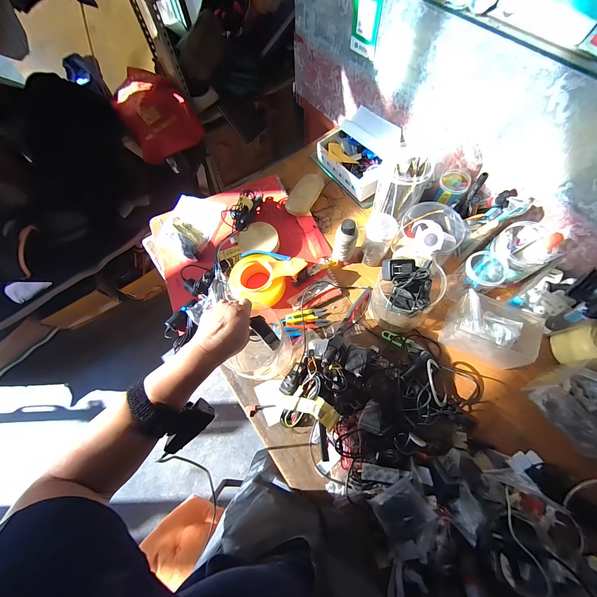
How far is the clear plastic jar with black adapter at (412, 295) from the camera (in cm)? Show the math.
Edges: (371, 294), (445, 294)
Real size ~ 15.0 cm
Size in pixels = 445 - 371 = 74 px
Focal length ~ 270 px
Depth = focal length * real size / size in pixels = 270 * 15.0 / 74 = 54.7 cm
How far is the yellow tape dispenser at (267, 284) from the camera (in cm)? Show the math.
Edges: (233, 267), (305, 267)
Real size ~ 16.5 cm
Size in pixels = 305 - 233 = 72 px
Depth = focal length * real size / size in pixels = 270 * 16.5 / 72 = 61.9 cm
